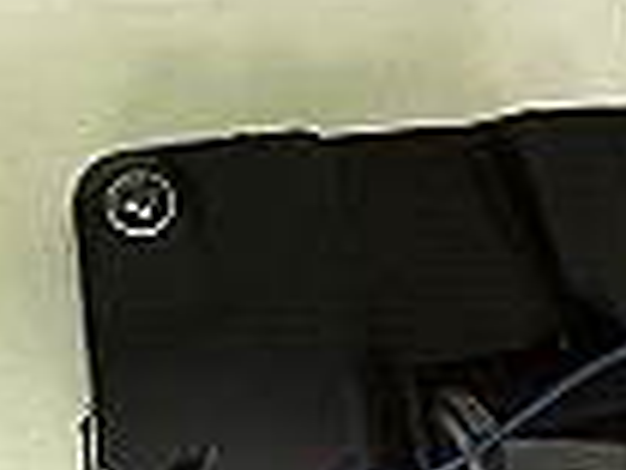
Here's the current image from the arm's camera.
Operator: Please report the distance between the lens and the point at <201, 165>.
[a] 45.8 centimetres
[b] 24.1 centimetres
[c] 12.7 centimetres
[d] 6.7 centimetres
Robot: a
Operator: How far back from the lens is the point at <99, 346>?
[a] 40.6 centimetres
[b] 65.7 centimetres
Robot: a
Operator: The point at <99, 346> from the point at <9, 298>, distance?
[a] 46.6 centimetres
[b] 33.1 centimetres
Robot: b
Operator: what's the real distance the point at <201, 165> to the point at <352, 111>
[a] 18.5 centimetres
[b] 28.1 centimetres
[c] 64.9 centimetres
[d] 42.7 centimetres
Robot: d
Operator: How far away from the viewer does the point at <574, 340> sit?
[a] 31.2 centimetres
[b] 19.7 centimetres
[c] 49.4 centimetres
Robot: c
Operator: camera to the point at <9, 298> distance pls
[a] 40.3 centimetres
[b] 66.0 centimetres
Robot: b
